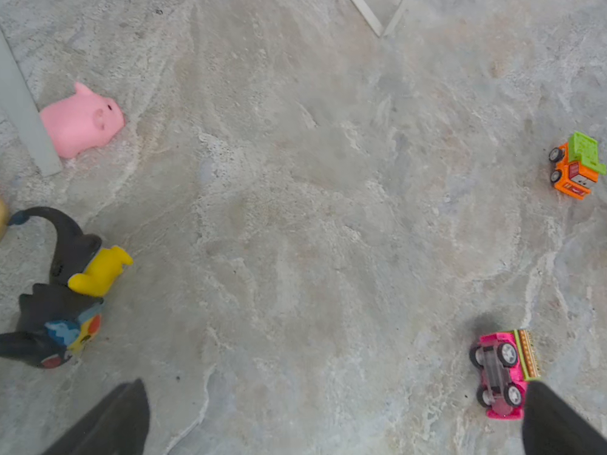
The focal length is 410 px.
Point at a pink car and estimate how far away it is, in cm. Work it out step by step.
Position in the image: (504, 354)
Edges: (481, 380), (538, 371)
Apparent size = √((538 − 481)² + (380 − 371)²) = 58 px
True size ≈ 3.5 cm
Distance from the camera = focal length × true size ÷ apparent size = 410 × 3.5 ÷ 58 = 24.7 cm
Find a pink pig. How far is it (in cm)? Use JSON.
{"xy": [83, 119], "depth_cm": 24.0}
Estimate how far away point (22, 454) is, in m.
0.191
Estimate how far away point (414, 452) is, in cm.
24.4
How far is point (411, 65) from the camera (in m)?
0.382
